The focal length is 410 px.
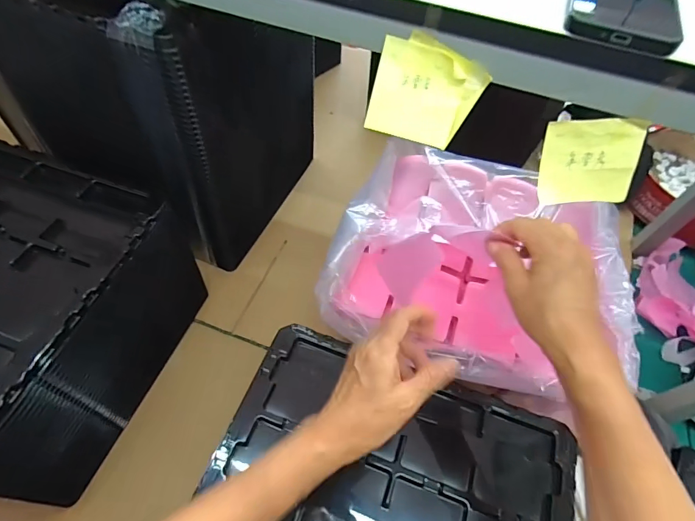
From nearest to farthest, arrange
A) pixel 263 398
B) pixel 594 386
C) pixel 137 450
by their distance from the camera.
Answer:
pixel 594 386
pixel 263 398
pixel 137 450

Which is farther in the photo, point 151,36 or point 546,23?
point 151,36

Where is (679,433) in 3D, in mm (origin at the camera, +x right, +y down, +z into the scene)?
(489, 254, 601)

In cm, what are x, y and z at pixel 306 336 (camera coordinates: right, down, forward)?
(-5.3, 9.7, 52.1)

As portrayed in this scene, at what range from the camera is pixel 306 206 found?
0.793 metres

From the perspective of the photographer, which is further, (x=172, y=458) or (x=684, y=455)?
(x=172, y=458)

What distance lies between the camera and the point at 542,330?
31.7 cm

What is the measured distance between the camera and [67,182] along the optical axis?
0.543m

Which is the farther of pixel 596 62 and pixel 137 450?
pixel 137 450

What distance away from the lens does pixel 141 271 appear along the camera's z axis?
488mm

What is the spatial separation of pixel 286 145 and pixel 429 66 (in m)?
0.403

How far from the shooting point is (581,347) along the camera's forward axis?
303 mm

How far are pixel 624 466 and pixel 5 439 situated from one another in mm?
509

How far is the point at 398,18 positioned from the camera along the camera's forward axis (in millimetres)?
325

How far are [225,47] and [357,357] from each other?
40.1cm

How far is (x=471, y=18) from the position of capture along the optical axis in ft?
1.015

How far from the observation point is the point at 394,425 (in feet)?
1.059

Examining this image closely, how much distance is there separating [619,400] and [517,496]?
0.337 meters

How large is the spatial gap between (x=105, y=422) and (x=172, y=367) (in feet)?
0.404

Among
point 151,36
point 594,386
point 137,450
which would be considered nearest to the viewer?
point 594,386

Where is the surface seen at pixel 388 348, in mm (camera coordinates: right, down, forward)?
(33, 72, 335)

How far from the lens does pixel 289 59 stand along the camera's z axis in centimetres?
61.5

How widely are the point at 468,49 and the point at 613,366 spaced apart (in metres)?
0.268
